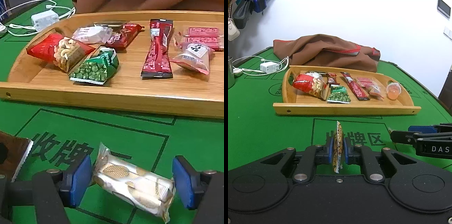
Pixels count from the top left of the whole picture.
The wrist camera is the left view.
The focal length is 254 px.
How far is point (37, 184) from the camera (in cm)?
8.4
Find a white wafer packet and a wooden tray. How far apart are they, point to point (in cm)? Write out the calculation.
White wafer packet: at (135, 184), depth ≈ 13.5 cm
Wooden tray: at (152, 106), depth ≈ 24.7 cm
Difference across the image ≈ 4.4 cm
Depth difference = 24.7 − 13.5 = 11.2 cm
Total distance = √(difference across the image² + depth difference²) = √(4.4² + 11.2²) = 12.0 cm
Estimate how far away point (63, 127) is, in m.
0.260
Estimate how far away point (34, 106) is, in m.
0.296
